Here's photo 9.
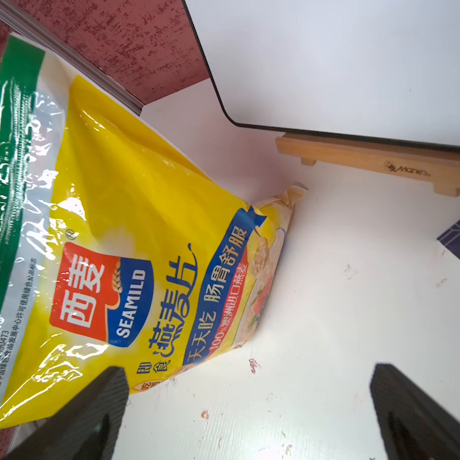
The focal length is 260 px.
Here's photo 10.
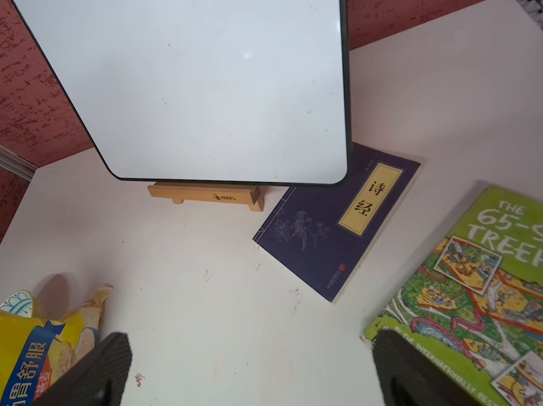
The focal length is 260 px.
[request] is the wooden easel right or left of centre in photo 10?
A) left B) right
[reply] A) left
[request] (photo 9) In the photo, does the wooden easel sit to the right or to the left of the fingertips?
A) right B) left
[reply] A) right
